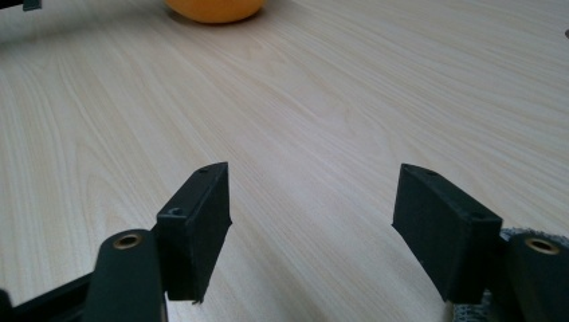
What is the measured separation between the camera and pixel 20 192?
0.631 ft

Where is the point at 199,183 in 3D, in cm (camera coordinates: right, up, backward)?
(-2.5, -0.7, -8.5)

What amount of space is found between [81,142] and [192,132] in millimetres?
85

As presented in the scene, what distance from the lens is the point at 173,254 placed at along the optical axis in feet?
0.226

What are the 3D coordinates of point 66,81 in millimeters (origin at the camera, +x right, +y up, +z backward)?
(-210, 77, -279)

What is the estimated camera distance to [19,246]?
167mm

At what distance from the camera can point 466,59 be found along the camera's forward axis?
275 mm

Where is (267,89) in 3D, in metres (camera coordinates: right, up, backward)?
(-0.015, 0.063, -0.257)

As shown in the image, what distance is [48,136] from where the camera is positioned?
0.228 m

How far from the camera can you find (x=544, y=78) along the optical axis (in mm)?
251

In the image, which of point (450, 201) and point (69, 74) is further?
point (69, 74)

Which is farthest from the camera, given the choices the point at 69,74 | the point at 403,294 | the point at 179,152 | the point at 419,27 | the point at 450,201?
the point at 419,27

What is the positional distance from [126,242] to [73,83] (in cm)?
28.1

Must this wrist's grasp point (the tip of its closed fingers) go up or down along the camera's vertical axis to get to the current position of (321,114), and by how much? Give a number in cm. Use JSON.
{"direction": "up", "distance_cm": 4.3}

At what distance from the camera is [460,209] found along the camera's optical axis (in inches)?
2.75

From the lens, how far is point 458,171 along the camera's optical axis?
0.620 ft

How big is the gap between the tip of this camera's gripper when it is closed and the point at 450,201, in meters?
0.051

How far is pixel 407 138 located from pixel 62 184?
241 millimetres

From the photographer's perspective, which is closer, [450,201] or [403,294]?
[450,201]

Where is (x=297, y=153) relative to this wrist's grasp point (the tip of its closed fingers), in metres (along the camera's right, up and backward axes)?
(0.000, 0.012, -0.093)

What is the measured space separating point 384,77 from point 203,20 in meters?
0.216

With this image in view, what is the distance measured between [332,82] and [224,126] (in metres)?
0.104

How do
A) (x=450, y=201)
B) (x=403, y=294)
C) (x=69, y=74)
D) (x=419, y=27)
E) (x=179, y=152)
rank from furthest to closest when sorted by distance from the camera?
(x=419, y=27) → (x=69, y=74) → (x=179, y=152) → (x=403, y=294) → (x=450, y=201)

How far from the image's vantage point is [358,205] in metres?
0.175

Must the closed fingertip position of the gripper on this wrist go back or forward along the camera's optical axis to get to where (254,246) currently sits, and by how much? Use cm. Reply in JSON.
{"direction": "forward", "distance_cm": 4.9}

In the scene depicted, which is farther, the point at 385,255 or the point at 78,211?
the point at 78,211

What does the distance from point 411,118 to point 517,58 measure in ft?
0.483
